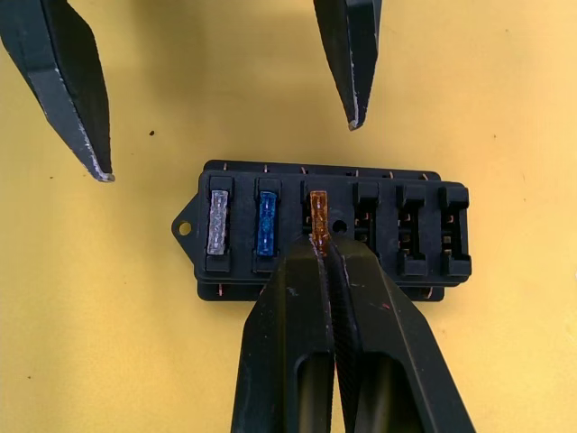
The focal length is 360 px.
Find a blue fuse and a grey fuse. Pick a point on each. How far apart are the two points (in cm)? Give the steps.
Blue fuse: at (267, 222), depth ≈ 11.1 cm
Grey fuse: at (217, 222), depth ≈ 10.9 cm
Difference in the image plane ≈ 1.5 cm
Depth difference = 11.1 − 10.9 = 0.2 cm
Total distance = √(difference in the image plane² + depth difference²) = √(1.5² + 0.2²) = 1.5 cm
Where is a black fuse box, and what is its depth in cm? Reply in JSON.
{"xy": [410, 237], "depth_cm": 12.1}
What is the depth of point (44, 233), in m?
0.127
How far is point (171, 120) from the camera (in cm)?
13.7
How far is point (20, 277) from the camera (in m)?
0.124
